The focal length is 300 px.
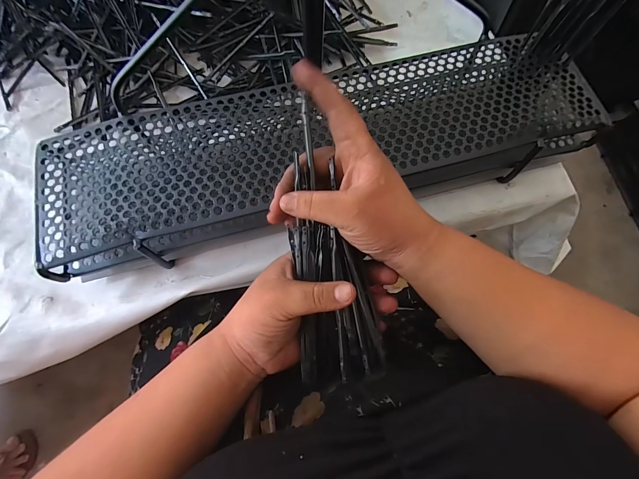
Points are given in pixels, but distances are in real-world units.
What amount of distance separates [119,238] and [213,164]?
0.373 ft

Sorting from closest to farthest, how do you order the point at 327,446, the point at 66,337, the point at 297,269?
the point at 327,446, the point at 297,269, the point at 66,337

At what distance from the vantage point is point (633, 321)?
22.5 cm

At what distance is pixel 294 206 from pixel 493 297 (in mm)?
160

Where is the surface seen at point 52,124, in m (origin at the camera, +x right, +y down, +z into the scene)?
(-0.360, -0.155, 0.408)

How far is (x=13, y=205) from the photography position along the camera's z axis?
38.9cm

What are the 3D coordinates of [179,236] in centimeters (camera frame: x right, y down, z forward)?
(-15.2, -0.3, 32.8)

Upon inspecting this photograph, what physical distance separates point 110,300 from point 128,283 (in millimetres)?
26

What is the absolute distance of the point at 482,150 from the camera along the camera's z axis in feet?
1.030

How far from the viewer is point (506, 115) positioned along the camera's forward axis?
0.321 m

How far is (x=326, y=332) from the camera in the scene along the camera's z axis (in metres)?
0.263

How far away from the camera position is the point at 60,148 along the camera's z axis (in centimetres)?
31.8

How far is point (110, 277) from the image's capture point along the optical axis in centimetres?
36.3

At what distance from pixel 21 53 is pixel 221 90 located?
0.288 metres

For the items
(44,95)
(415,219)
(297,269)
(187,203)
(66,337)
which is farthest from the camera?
(44,95)

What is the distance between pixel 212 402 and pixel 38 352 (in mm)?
266

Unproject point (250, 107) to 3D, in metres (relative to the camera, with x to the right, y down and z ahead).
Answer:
(-0.075, -0.142, 0.327)

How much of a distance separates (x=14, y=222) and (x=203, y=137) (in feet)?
0.931

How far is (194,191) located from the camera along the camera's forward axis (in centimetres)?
29.8

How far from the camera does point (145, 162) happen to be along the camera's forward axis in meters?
0.310

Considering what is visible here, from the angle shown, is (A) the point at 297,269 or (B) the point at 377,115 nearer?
(A) the point at 297,269

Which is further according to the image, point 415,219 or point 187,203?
point 187,203

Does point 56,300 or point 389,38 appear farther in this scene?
point 389,38
